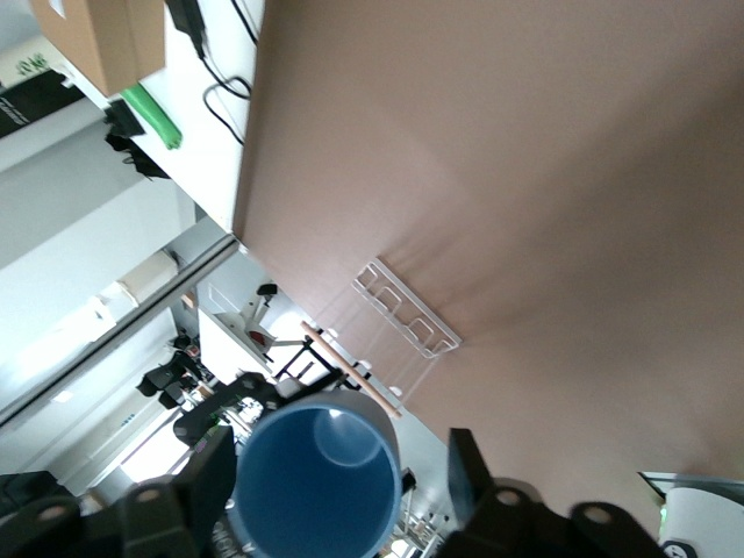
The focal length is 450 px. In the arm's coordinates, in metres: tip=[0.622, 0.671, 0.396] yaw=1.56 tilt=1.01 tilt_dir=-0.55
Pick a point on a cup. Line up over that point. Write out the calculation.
Cup: pixel (316, 486)
Going straight down, the gripper lands at: (671, 40)
Gap right in the image: about -0.025 m
Gap up in the image: about -0.114 m
Image right, in the arm's axes = (cos(yaw), sin(yaw)) = (cos(1.56), sin(1.56)) = (0.011, 1.000)
Image up, in the arm's axes = (-sin(yaw), cos(yaw)) = (-1.000, 0.011)
Move = gap right * image right + gap up * image up = -0.025 * (0.011, 1.000) + (-0.114) * (-1.000, 0.011) = (0.114, -0.026) m
New position = tip + move = (0.622, 0.671) + (0.114, -0.026) = (0.736, 0.645) m
Length of the move = sqrt(0.114^2 + (-0.026)^2) = 0.117 m
Lined up to begin with (within 0.02 m)? 0.117 >= 0.02, so no
